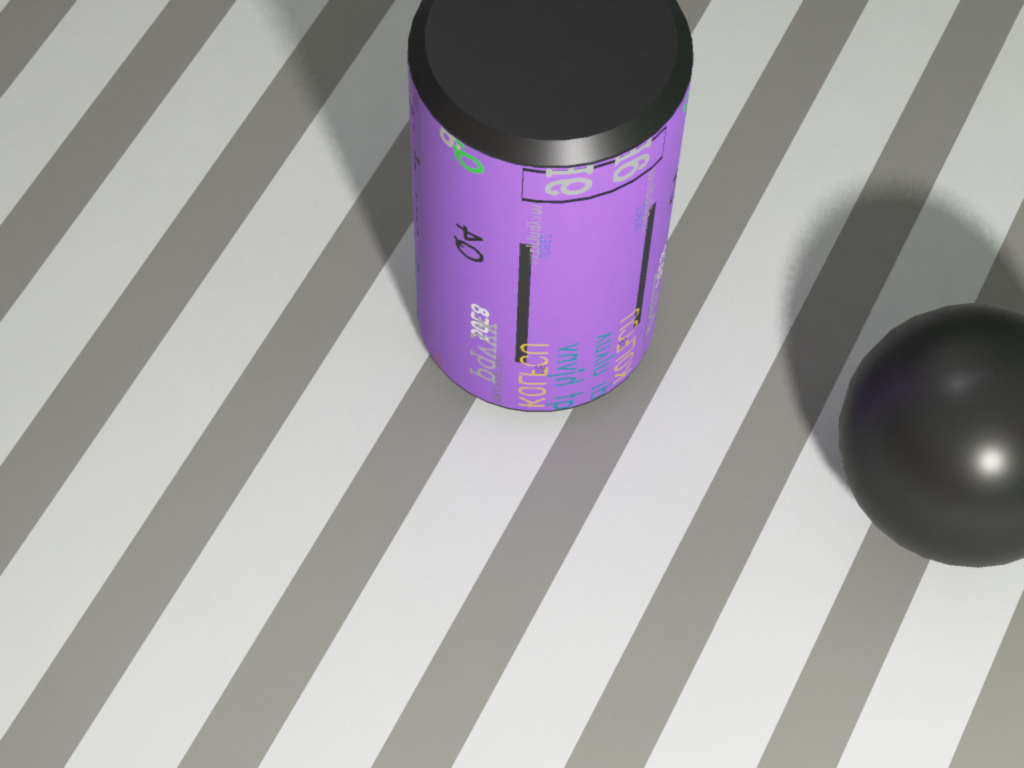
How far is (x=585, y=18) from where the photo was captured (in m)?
0.496

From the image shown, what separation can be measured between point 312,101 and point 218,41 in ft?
0.119

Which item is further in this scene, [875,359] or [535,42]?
[875,359]

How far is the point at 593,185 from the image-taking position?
49.0 cm

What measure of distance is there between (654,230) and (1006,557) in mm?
119

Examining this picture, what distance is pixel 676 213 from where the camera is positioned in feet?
2.025

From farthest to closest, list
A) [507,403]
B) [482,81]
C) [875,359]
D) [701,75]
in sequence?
[701,75] → [507,403] → [875,359] → [482,81]

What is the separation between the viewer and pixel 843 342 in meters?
0.597

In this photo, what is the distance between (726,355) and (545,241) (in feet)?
0.342

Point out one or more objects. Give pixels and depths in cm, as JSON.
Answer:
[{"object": "ball", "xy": [942, 435], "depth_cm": 51.5}]

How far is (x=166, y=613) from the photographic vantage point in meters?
0.553

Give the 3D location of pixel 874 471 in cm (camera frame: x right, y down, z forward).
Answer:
(8.9, 2.1, 52.8)

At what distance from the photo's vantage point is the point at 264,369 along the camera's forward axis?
589mm

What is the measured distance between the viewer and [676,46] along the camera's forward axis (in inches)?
19.40

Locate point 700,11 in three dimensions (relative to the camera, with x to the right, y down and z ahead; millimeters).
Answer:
(57, -113, 654)

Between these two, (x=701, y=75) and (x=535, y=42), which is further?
(x=701, y=75)

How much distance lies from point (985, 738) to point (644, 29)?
0.197 metres

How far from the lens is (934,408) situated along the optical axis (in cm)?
51.6
